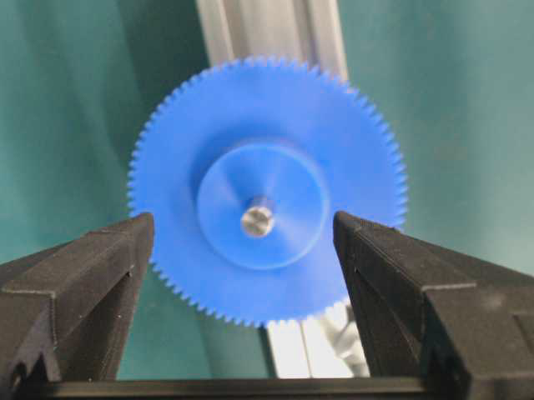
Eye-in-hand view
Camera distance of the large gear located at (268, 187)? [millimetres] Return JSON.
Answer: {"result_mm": 223}
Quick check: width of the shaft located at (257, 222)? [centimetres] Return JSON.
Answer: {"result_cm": 1.3}
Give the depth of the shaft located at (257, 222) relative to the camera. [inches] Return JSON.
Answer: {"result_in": 8.3}
